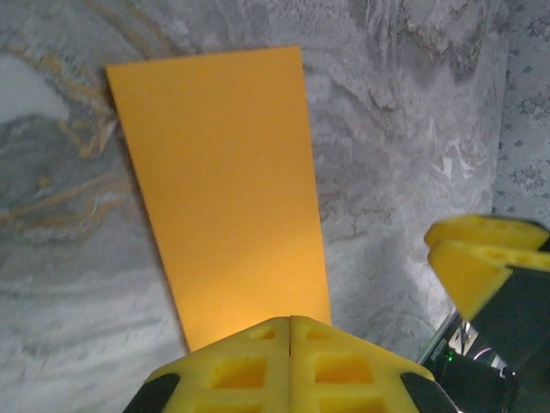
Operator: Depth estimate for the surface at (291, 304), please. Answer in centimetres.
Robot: 19.5 centimetres.
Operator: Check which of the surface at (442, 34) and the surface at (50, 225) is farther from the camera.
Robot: The surface at (442, 34).
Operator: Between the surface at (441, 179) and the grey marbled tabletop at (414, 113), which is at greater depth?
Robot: The surface at (441, 179).
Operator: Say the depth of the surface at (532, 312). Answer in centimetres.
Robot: 16.2 centimetres.
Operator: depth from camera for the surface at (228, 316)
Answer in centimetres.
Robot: 16.3 centimetres.
